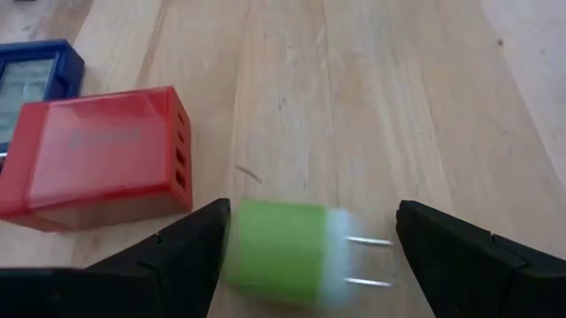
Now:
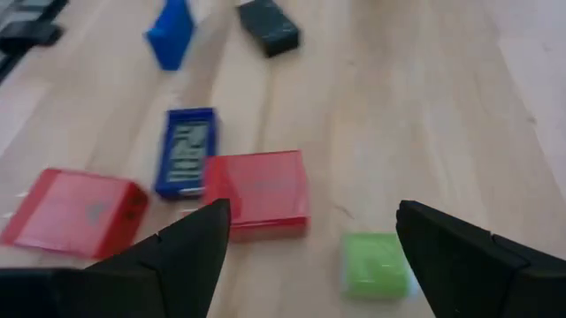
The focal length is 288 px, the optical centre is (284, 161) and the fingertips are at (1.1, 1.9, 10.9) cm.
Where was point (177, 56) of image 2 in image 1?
out of view
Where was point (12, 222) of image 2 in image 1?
out of view
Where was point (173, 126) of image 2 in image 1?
[6, 68]
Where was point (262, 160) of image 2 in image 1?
[109, 104]
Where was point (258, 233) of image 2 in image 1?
[94, 212]
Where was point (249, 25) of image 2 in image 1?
out of view
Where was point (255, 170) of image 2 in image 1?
[95, 118]
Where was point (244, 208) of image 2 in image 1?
[65, 177]
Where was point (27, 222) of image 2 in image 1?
out of view
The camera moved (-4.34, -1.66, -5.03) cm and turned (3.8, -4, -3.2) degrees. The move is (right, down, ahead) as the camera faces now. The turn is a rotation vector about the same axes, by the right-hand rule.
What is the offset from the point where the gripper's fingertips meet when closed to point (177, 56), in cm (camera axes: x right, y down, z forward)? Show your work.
Same point in image 1: out of view, so can't triangulate
Depth ≈ 23.6 cm
Right of the camera ≈ -8.9 cm
Down from the camera ≈ -8.7 cm
Offset = (right, down, depth) - fingertips = (-8.9, -8.7, 23.6) - (1.1, 1.9, 10.9) = (-10.0, -10.6, 12.7) cm
Between the fingers? no
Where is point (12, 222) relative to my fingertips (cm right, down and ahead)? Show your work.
Same point in image 1: out of view, so can't triangulate
Depth ≈ 14.7 cm
Right of the camera ≈ -14.1 cm
Down from the camera ≈ 3.1 cm
Offset = (right, down, depth) - fingertips = (-14.1, 3.1, 14.7) - (1.1, 1.9, 10.9) = (-15.2, 1.2, 3.8) cm
Between the fingers? no
